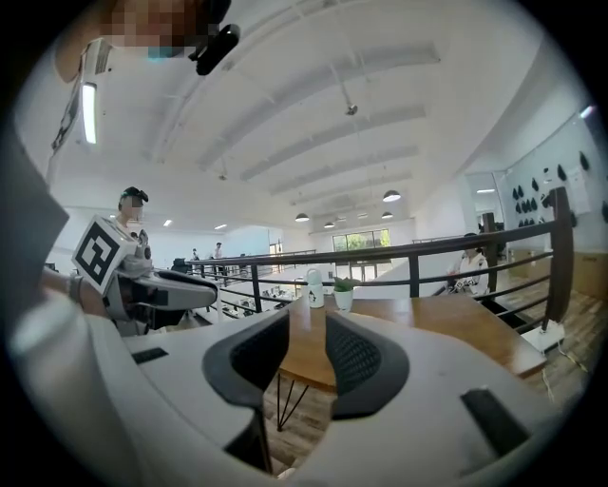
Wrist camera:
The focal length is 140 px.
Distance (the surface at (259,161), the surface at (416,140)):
4484 millimeters.
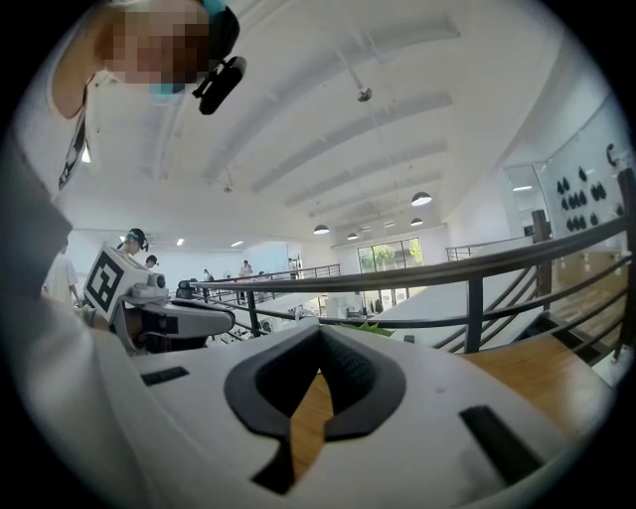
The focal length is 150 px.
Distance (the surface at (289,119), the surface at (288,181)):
2007 millimeters.
